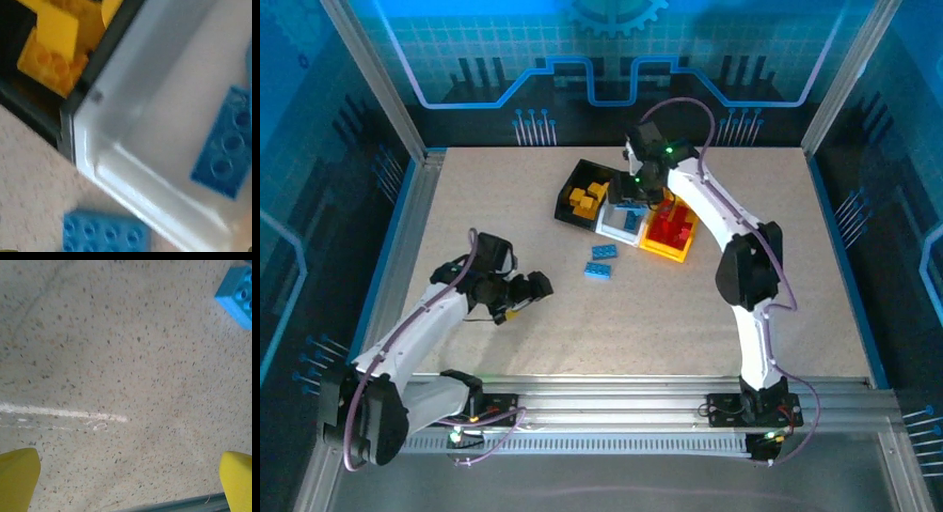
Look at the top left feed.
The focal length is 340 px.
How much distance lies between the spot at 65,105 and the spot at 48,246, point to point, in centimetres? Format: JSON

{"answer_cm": 14.9}

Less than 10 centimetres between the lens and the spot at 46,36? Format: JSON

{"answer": false}

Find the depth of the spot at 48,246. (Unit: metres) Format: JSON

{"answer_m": 0.271}

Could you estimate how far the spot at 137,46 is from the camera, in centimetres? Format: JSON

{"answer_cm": 16.3}

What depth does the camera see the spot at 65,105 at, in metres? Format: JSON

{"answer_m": 0.176}

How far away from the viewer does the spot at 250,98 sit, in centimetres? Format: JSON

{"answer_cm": 19.2}

